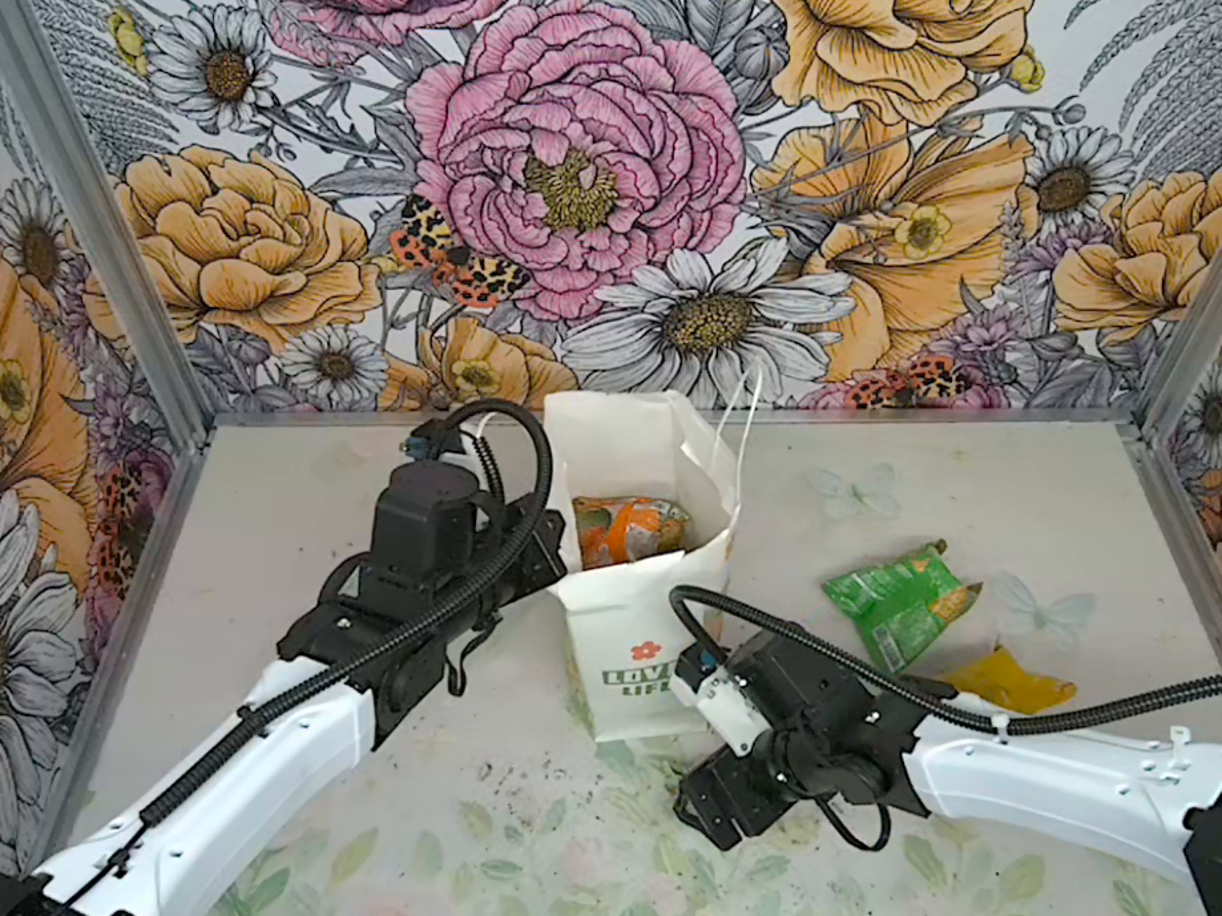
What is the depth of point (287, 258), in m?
1.102
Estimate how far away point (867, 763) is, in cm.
63.9
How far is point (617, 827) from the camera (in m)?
0.919
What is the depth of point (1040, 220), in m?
1.072
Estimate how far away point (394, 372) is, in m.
1.228
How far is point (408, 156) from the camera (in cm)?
100.9
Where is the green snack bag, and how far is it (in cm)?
(908, 606), 100.4 cm
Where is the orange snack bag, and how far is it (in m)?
(609, 531), 0.962 m
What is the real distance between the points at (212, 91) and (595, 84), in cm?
36.3
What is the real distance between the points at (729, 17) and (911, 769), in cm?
67.7
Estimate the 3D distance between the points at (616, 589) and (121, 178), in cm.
69.1
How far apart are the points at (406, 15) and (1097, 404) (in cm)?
92.9
